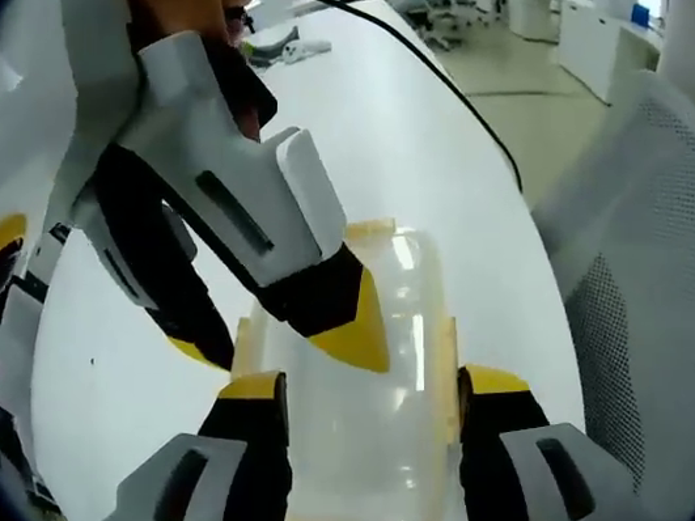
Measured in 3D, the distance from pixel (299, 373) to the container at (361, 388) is 5 cm.
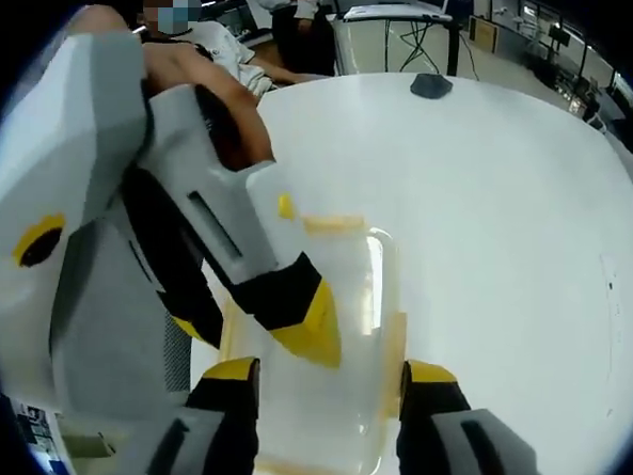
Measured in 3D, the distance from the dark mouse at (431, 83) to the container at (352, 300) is 39 cm.
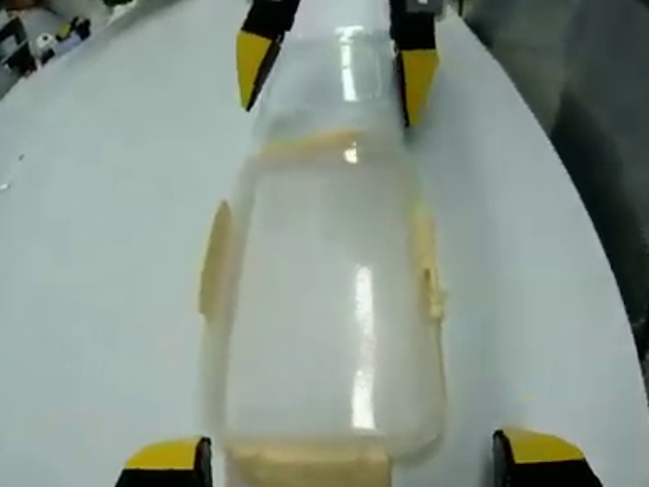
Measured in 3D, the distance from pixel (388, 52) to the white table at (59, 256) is 34 cm.
